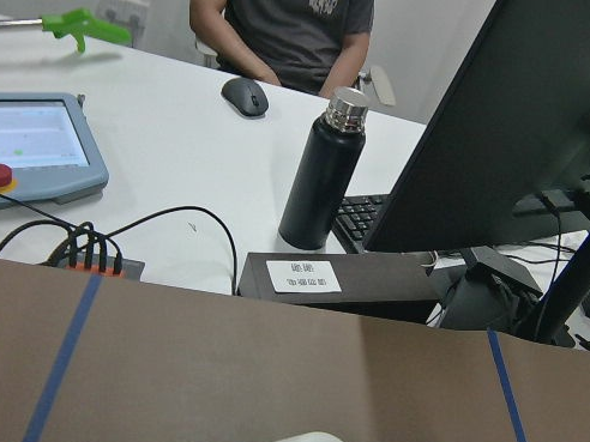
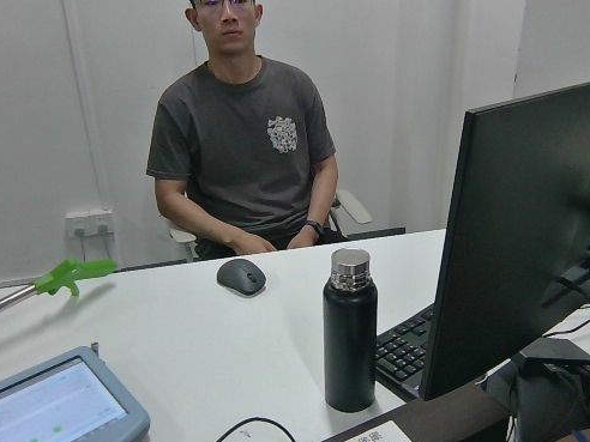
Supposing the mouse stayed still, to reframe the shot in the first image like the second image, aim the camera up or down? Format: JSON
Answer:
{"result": "up"}
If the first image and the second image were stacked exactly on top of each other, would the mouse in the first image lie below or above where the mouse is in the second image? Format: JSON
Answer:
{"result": "above"}
